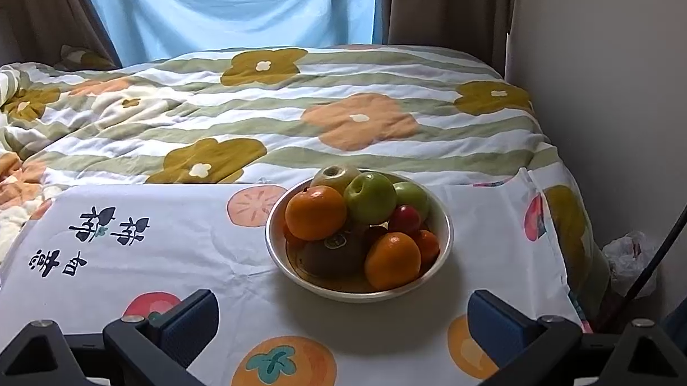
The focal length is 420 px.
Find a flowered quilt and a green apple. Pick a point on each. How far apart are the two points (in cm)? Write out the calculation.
Flowered quilt: at (267, 115), depth ≈ 107.9 cm
Green apple: at (369, 196), depth ≈ 41.5 cm
Difference in the image plane ≈ 30.9 cm
Depth difference = 107.9 - 41.5 = 66.4 cm
Distance = √(difference in the image plane² + depth difference²) = √(30.9² + 66.4²) = 73.2 cm
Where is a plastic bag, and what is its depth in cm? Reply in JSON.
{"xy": [628, 254], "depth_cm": 76.5}
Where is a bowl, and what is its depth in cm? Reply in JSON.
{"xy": [438, 222], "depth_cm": 45.9}
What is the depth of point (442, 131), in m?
1.003
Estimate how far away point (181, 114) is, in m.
1.141
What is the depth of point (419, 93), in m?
1.155
